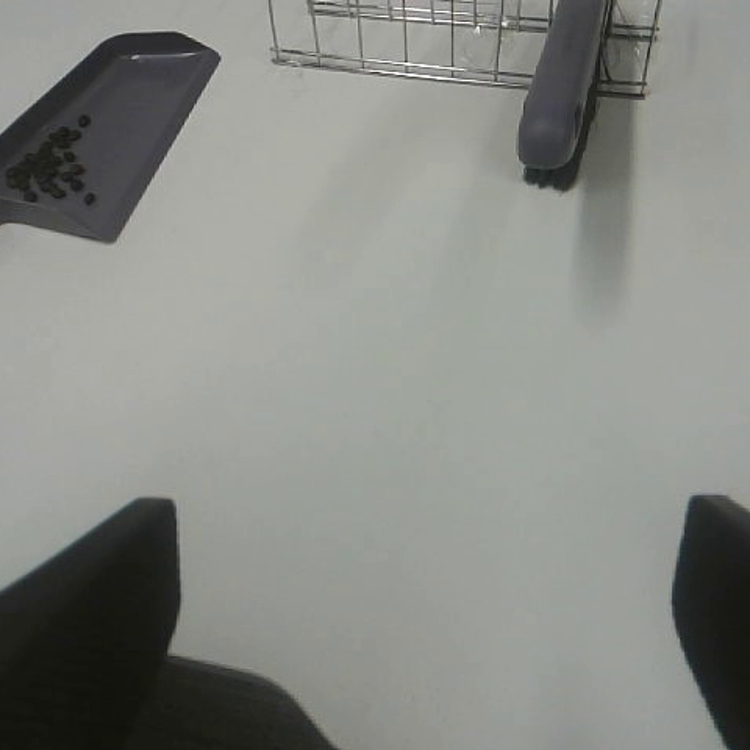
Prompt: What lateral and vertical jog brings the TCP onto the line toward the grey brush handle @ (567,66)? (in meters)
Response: right 0.078m / up 0.064m

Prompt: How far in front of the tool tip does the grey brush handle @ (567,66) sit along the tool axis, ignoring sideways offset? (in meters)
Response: 0.320m

